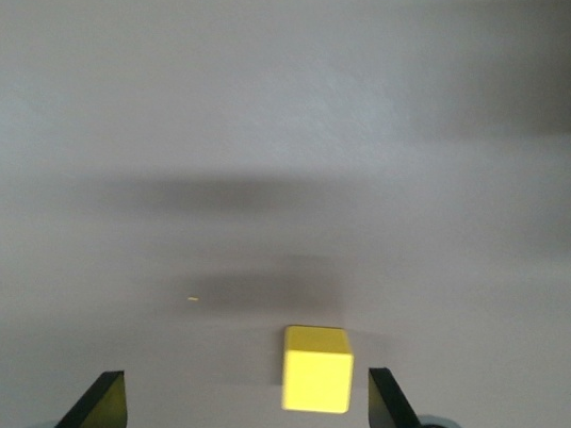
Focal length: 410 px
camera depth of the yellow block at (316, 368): 310 millimeters.
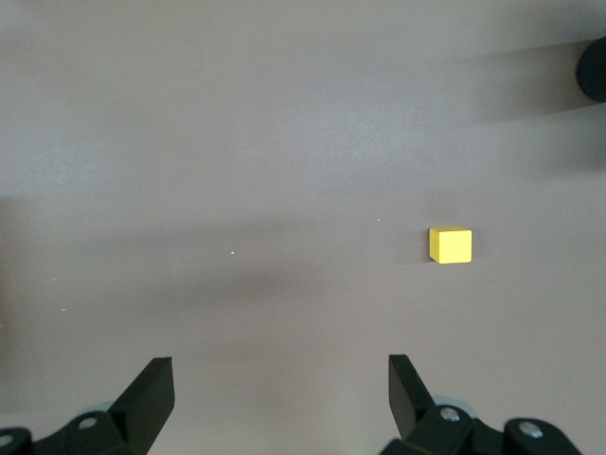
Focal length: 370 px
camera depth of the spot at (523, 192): 589 millimeters.
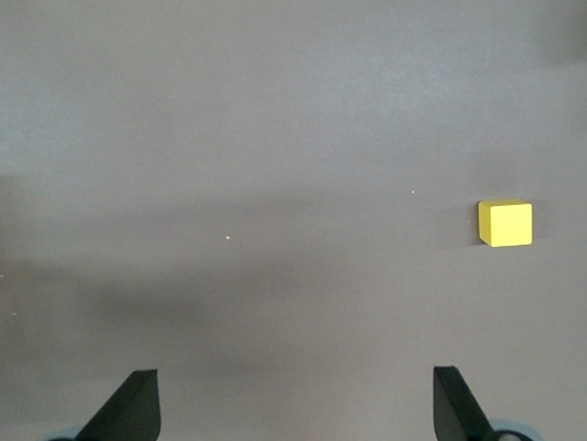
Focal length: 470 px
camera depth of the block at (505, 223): 537 millimeters.
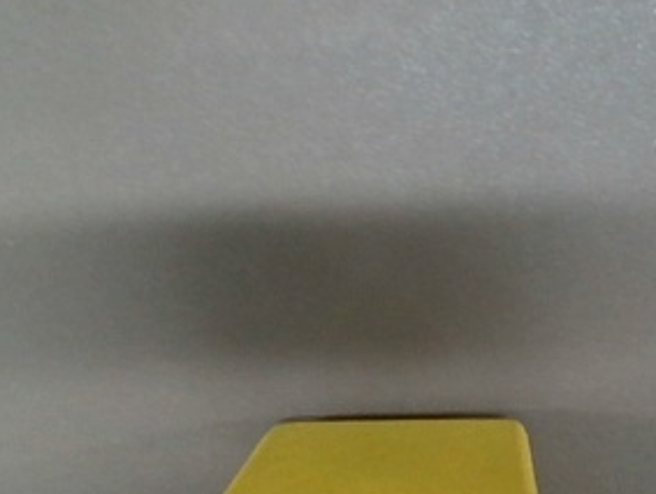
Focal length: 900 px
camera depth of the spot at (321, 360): 179 millimeters.
